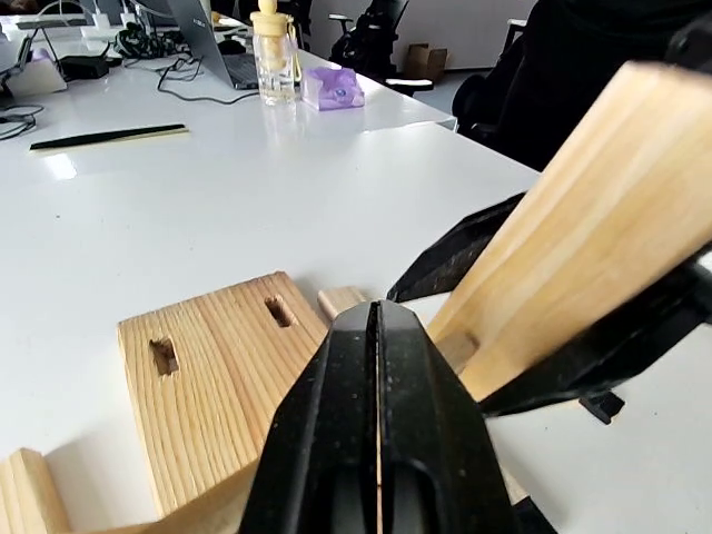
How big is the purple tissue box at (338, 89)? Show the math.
Real size ~ 12.9 cm
Opposite edges: (302, 89), (361, 89)
Apparent size = 361 - 302 = 59 px
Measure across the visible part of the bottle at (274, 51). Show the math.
Real size ~ 8.2 cm
Opposite edges: (255, 53), (296, 49)
Apparent size = sqrt((296 - 255)**2 + (53 - 49)**2) = 41 px
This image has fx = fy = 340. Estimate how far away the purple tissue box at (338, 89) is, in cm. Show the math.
Distance from the camera = focal length * real size / apparent size = 340 * 12.9 / 59 = 74.3 cm
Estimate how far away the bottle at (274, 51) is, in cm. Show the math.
Distance from the camera = focal length * real size / apparent size = 340 * 8.2 / 41 = 68.0 cm
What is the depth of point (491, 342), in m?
0.12
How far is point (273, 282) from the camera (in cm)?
29.7
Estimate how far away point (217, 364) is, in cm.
23.7
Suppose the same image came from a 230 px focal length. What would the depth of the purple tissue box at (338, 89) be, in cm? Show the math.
Distance from the camera = focal length * real size / apparent size = 230 * 12.9 / 59 = 50.3 cm
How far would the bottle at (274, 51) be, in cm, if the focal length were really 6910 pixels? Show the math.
Distance from the camera = focal length * real size / apparent size = 6910 * 8.2 / 41 = 1382.0 cm
